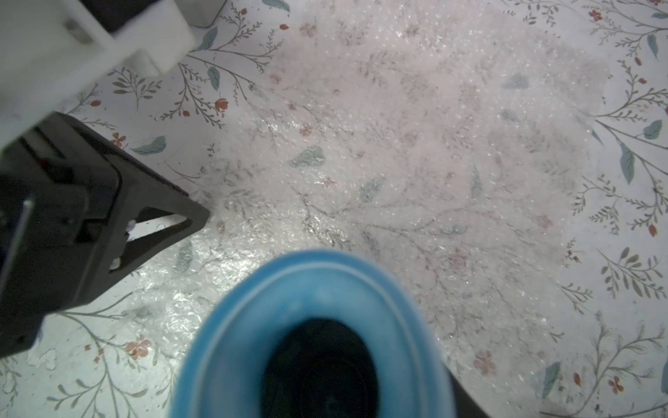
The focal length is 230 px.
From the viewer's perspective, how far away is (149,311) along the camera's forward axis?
0.171 meters

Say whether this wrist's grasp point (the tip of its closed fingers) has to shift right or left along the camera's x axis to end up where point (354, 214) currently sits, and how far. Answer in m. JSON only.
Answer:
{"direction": "right", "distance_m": 0.019}

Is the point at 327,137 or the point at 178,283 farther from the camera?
the point at 327,137

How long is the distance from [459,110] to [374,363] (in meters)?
0.234

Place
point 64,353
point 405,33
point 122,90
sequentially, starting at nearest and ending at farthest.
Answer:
1. point 64,353
2. point 122,90
3. point 405,33

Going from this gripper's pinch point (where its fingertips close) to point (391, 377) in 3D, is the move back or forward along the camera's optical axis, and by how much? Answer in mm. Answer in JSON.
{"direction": "back", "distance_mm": 28}

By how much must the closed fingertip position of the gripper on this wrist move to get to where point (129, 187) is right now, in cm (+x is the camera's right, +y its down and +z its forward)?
(-8.0, -5.7, -0.3)

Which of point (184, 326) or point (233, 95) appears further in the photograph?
point (233, 95)

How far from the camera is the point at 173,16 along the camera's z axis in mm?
102

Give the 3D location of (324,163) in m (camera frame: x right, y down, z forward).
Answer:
(-0.006, -0.034, 0.206)

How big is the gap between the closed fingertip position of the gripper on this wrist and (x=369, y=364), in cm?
2.1

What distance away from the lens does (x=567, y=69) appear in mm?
251

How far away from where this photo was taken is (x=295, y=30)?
232mm

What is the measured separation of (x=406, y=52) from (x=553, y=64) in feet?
0.537

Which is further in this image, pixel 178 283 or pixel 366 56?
pixel 366 56

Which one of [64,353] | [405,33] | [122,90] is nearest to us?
[64,353]

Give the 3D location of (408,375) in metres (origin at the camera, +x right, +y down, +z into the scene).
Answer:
(0.020, 0.041, 0.061)

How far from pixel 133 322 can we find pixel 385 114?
25.8 centimetres

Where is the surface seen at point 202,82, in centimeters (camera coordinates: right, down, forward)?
(-11.8, -10.4, 21.3)

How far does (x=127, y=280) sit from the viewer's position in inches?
6.86

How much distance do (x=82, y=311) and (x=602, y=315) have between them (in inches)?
16.28

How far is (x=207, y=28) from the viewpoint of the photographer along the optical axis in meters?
0.225

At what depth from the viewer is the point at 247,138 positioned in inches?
8.07

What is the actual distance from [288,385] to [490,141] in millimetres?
251

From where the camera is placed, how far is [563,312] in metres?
0.197

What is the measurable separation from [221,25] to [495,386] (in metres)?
0.379

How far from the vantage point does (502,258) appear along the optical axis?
0.662 ft
